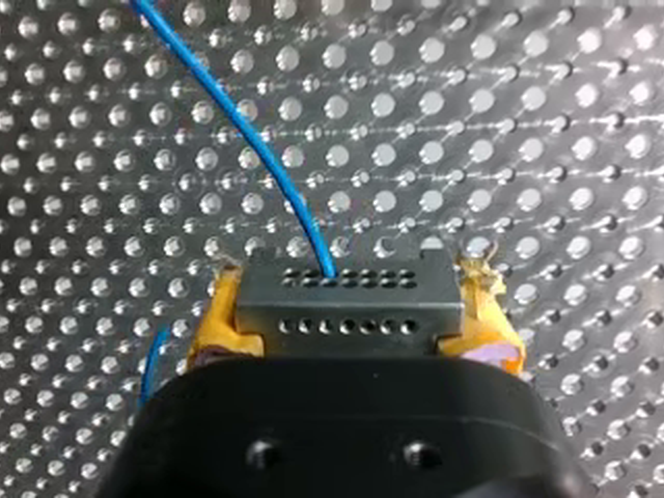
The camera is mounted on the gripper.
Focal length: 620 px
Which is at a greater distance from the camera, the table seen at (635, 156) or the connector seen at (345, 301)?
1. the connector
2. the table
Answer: 2
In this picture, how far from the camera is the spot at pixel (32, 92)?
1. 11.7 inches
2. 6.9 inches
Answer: 1
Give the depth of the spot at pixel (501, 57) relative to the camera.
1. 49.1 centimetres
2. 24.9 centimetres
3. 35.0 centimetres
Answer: 2
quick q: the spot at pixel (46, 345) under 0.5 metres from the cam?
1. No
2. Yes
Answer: 2
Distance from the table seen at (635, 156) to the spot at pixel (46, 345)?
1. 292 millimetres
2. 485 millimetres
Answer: 1
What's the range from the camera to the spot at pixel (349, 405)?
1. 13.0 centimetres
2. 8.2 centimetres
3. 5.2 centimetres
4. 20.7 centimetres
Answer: 2
